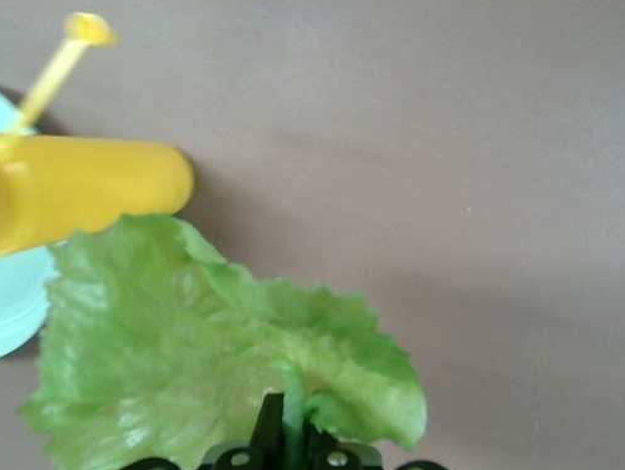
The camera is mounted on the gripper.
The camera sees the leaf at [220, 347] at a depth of 161 millimetres.
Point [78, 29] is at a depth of 159 millimetres.
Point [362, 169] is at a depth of 289 millimetres.
